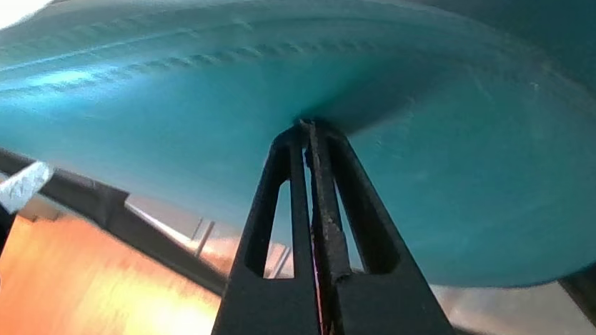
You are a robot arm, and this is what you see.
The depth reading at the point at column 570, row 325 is 72.7 centimeters.
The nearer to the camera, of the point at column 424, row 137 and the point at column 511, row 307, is the point at column 424, row 137.
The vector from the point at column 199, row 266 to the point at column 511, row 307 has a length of 55.6 centimeters.
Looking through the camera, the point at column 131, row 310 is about 145.7 centimeters away.
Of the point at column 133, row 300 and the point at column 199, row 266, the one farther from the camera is the point at column 133, row 300.
